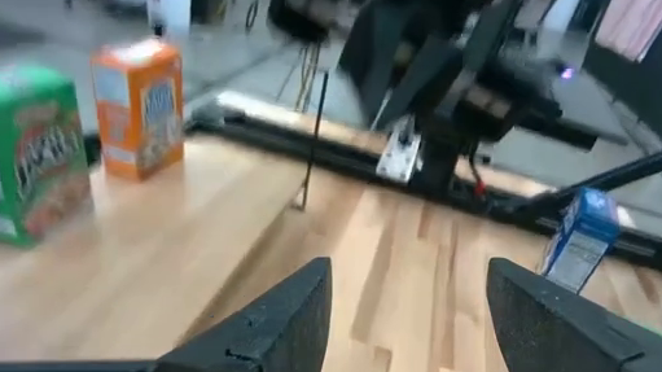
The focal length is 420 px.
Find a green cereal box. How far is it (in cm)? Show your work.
Location: (22, 176)
Edge pixels: (5, 69), (32, 243)
Apparent span = √((32 - 5)² + (243 - 69)²) = 176 px
Physical span ≈ 13.1 cm
Distance from the camera = focal length × physical span / apparent span = 420 × 13.1 / 176 = 31.3 cm
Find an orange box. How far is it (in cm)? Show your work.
Location: (137, 69)
Edge pixels: (134, 43), (147, 175)
Apparent span = √((147 - 134)² + (175 - 43)²) = 133 px
Physical span ≈ 12.9 cm
Distance from the camera = focal length × physical span / apparent span = 420 × 12.9 / 133 = 40.7 cm
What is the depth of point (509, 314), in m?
0.091
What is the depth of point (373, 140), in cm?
71.6
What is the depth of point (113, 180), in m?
0.424
